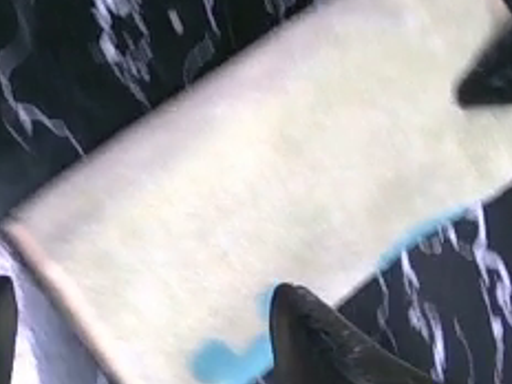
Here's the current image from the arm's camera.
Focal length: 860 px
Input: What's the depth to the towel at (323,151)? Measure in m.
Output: roughly 0.394 m
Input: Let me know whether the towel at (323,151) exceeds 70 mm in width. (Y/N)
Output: Y
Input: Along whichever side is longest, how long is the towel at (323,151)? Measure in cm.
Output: roughly 24.6 cm
